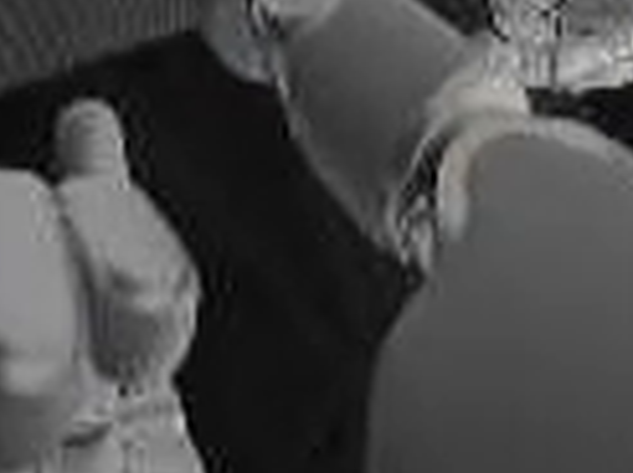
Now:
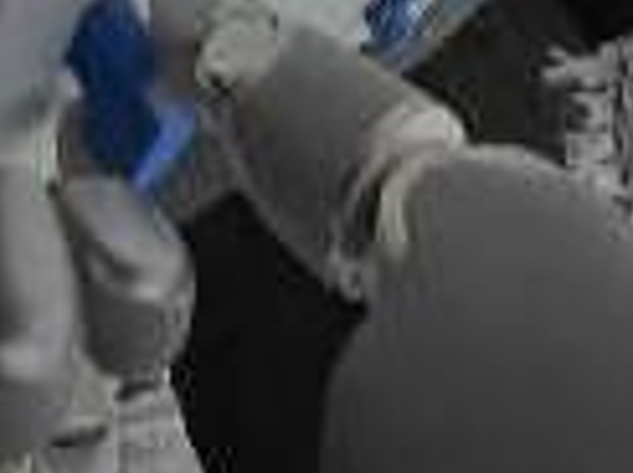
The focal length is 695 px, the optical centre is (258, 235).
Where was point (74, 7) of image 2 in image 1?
out of view
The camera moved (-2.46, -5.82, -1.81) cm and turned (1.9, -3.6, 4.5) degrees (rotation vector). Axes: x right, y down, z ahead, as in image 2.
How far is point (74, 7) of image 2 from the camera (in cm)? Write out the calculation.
Same point in image 1: out of view, so can't triangulate
Depth ~ 11.8 cm
